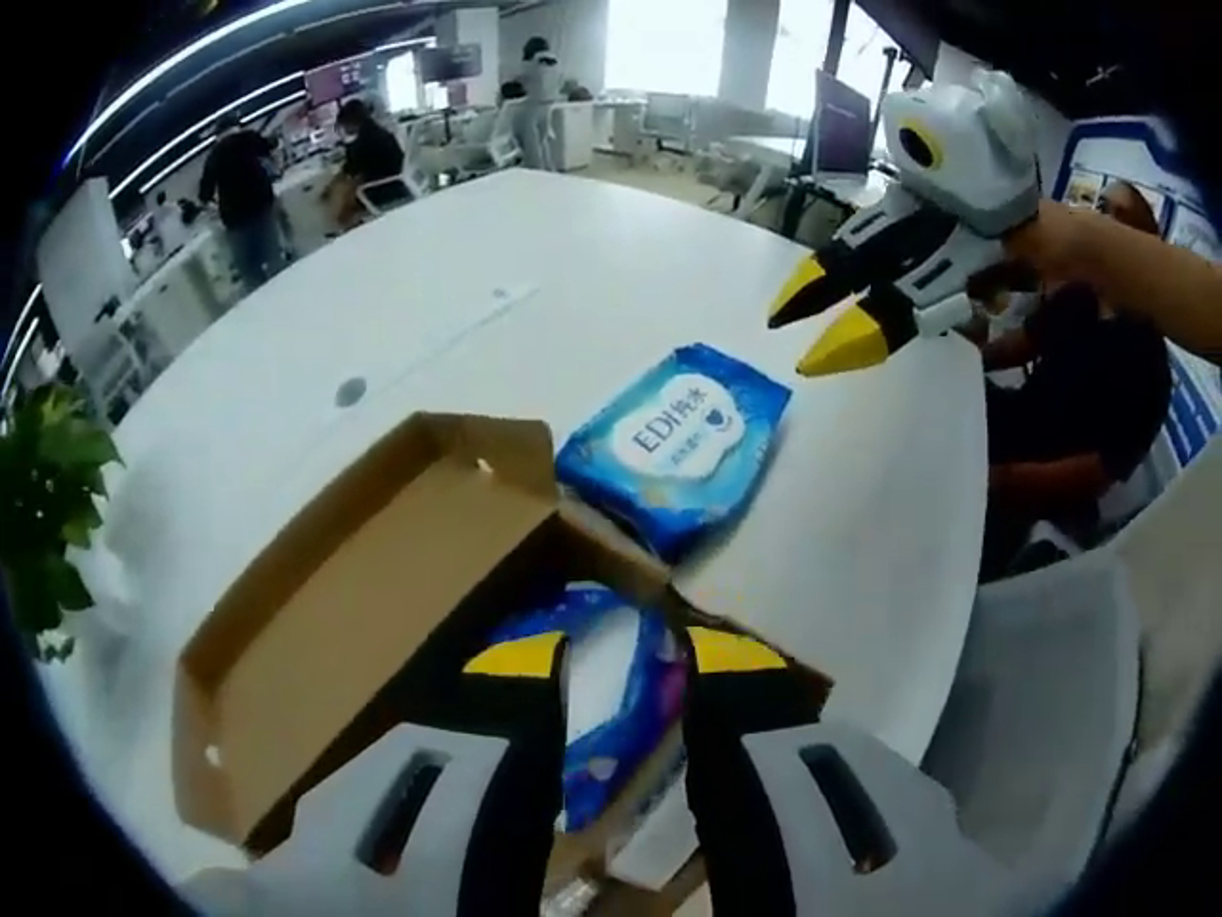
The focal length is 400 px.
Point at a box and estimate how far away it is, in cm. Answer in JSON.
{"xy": [443, 533], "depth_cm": 20.1}
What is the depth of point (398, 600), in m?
0.168
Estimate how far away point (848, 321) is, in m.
0.166
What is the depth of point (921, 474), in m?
0.315
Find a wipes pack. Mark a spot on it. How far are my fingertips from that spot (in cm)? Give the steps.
Where the fingertips would meet: pixel (617, 611), depth ≈ 12.4 cm
Wipes pack: pixel (673, 457), depth ≈ 26.7 cm
Ahead = object depth - fingertip depth = 26.7 - 12.4 = 14.3 cm
Right of the fingertips ≈ 3.4 cm
Down from the fingertips ≈ -4.9 cm
Straight-line distance = √(ahead² + right² + down²) = √(14.3² + 3.4² + (-4.9)²) = 15.5 cm
